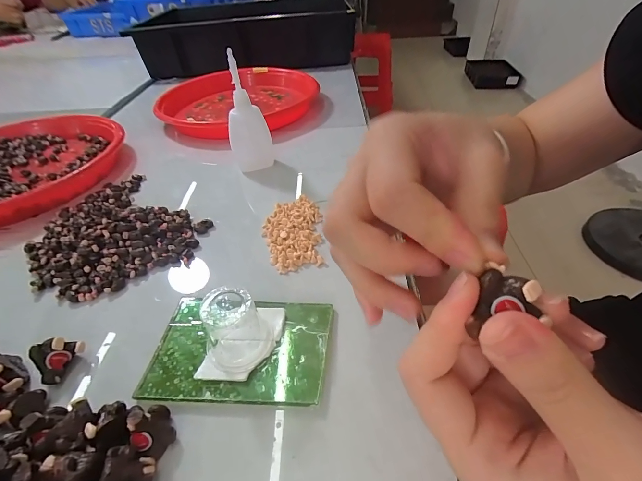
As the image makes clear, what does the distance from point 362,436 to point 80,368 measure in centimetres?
17.0

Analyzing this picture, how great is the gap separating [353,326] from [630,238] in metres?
1.554

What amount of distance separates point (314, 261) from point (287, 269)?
2.2 cm

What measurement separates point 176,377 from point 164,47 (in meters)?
0.680

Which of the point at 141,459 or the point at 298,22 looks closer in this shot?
the point at 141,459

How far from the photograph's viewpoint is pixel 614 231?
125.5cm

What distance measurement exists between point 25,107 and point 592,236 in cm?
219.2

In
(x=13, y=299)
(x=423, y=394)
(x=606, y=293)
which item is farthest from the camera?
(x=606, y=293)

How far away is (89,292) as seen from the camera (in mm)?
233

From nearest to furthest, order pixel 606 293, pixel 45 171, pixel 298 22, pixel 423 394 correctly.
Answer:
pixel 423 394 < pixel 45 171 < pixel 298 22 < pixel 606 293

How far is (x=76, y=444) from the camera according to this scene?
0.487ft

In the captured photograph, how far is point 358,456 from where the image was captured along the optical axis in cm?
15.3

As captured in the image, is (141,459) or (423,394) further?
(141,459)

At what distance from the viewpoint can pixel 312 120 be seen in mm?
464

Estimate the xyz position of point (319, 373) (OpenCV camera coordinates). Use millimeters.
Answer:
(-1, 73, 178)

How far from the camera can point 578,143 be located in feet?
0.882

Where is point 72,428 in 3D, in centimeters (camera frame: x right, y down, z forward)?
(-11.6, 8.8, 15.1)

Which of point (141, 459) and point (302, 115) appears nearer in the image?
point (141, 459)

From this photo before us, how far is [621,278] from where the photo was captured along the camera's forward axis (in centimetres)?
117.7

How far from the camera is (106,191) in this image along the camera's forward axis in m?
0.321

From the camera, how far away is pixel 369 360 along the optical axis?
0.599 feet

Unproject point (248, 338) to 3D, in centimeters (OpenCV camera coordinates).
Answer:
(-4.3, 5.9, 19.4)
